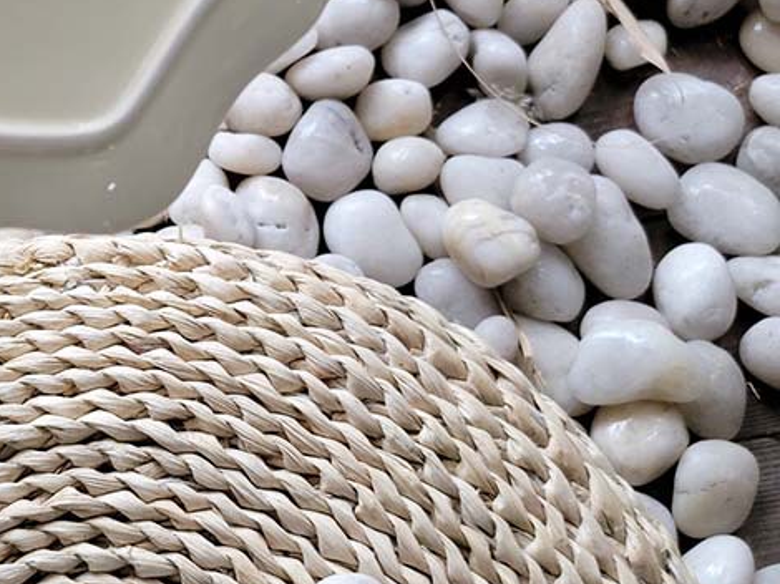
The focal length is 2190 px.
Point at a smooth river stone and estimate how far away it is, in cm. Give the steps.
Position in the image: (634, 367)
Edges: (573, 365), (699, 367)
Size in the image = √((699 - 573)² + (367 - 365)²) = 126 px
Actual size ≈ 4.3 cm
Distance = focal length × actual size / size in the image = 2190 × 4.3 / 126 = 74.7 cm
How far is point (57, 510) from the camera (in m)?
0.701
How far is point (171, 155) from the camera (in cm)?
55.9
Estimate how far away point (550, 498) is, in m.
0.684
